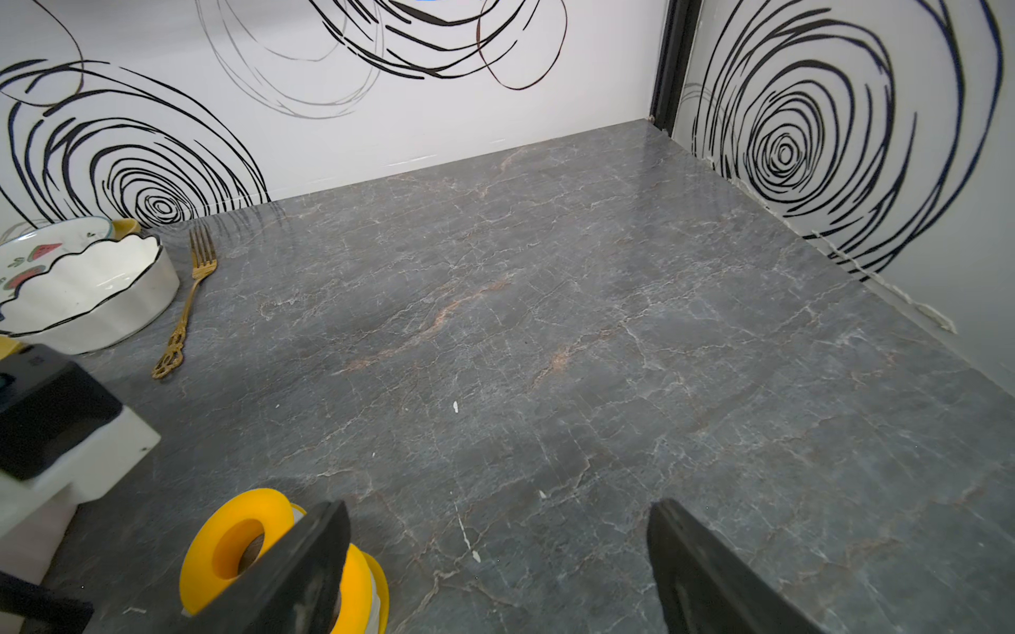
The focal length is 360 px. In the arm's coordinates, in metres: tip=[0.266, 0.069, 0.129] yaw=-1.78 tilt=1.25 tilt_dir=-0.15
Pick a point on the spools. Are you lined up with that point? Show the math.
Spools: at (231, 511)
Where the gripper would land if lowered vertically: (541, 602)
Gap right in the picture ≈ -0.174 m
Gap up in the picture ≈ 0.038 m
Picture right, in the arm's axes = (cos(yaw), sin(yaw)) = (cos(-1.78), sin(-1.78)) = (-0.208, -0.978)
Picture up, in the arm's axes = (-sin(yaw), cos(yaw)) = (0.978, -0.208)
Move = gap right × picture right + gap up × picture up = -0.174 × (-0.208, -0.978) + 0.038 × (0.978, -0.208) = (0.073, 0.162) m
Goal = tip + move = (0.266, 0.069) + (0.073, 0.162) = (0.339, 0.231) m
Distance to move = √(0.073² + 0.162²) = 0.178 m
Lined up (within 0.02 m)? 0.178 ≥ 0.02, so no
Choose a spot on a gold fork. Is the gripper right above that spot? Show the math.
Gold fork: at (186, 313)
Where the gripper would land if lowered vertically: (541, 602)
Gap right in the picture ≈ -0.343 m
Gap up in the picture ≈ 0.225 m
Picture right, in the arm's axes = (cos(yaw), sin(yaw)) = (cos(-1.78), sin(-1.78)) = (-0.208, -0.978)
Picture up, in the arm's axes = (-sin(yaw), cos(yaw)) = (0.978, -0.208)
Move = gap right × picture right + gap up × picture up = -0.343 × (-0.208, -0.978) + 0.225 × (0.978, -0.208) = (0.291, 0.289) m
Goal = tip + move = (0.266, 0.069) + (0.291, 0.289) = (0.557, 0.358) m
Distance to move = √(0.291² + 0.289²) = 0.410 m
Lined up (within 0.02 m)? 0.410 ≥ 0.02, so no
